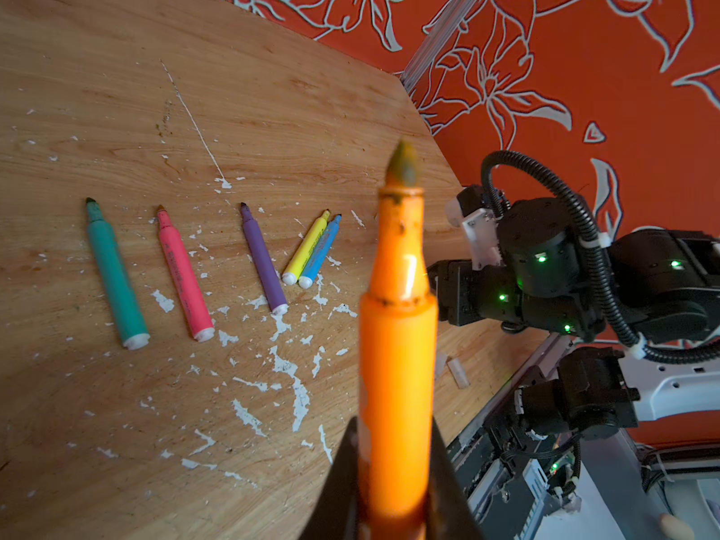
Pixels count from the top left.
1. does the orange pen located at (396, 350) sit further than 0.074 meters away from the lens
nope
2. Estimate, in the real 3D scene, the distance from pixel (699, 162) to the tabletop located at (62, 420). (in metres)
The segment joining pixel (699, 162) and the tabletop located at (62, 420) has a length of 0.846 meters.
3. Pixel (314, 457) to the orange pen located at (396, 350), how far? (in metres)
As the crow flies, pixel (314, 457) to the orange pen located at (396, 350) is 0.259 meters.
4. Distance to pixel (209, 423) exceeds distance to pixel (92, 515) by how much? (in metres)
From the viewpoint, pixel (209, 423) is farther than pixel (92, 515) by approximately 0.048 meters.
5. How much distance separates the camera from the tabletop located at (62, 420)? (in metres)
From the lens, the tabletop located at (62, 420) is about 0.205 meters away.
6. Where along the depth axis is pixel (392, 129), counting from the camera? (in metres)
Seen from the camera, pixel (392, 129) lies at a depth of 0.635 meters.
